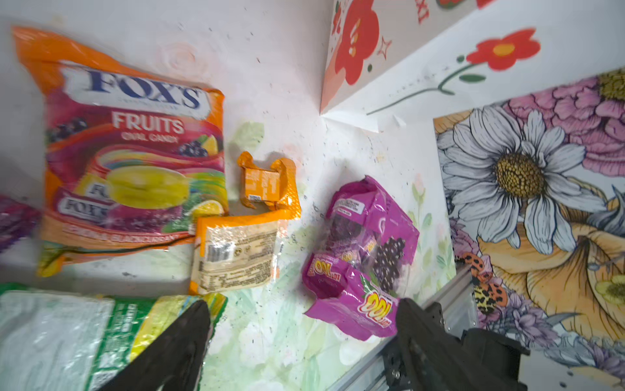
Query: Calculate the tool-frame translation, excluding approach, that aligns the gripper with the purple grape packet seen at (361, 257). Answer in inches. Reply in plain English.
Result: Go 3 inches right and 4 inches down.
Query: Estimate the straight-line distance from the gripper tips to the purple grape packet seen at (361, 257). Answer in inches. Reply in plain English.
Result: 7 inches away.
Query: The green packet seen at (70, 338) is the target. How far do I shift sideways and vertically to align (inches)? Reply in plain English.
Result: 6 inches left and 2 inches down.
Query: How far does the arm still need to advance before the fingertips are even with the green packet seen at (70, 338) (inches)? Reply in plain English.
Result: 1 inch ahead.
